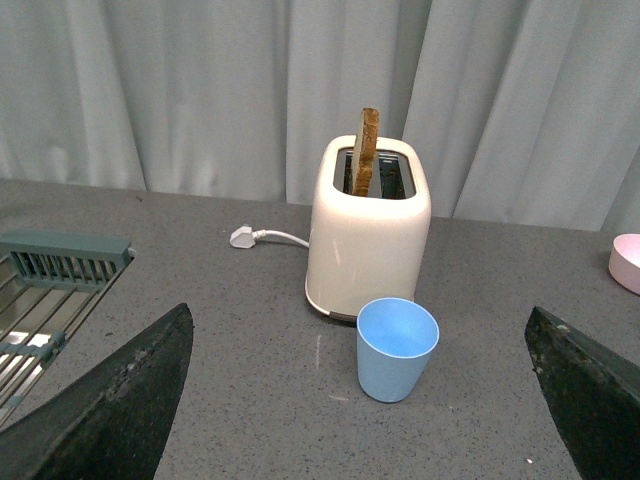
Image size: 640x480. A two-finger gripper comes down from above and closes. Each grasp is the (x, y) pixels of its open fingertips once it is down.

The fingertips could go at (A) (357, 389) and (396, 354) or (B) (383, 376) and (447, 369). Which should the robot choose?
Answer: A

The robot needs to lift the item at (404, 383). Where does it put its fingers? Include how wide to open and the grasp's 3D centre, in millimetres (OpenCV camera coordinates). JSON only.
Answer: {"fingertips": [[346, 347], [420, 389]], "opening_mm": 80, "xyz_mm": [60, 116, 380]}

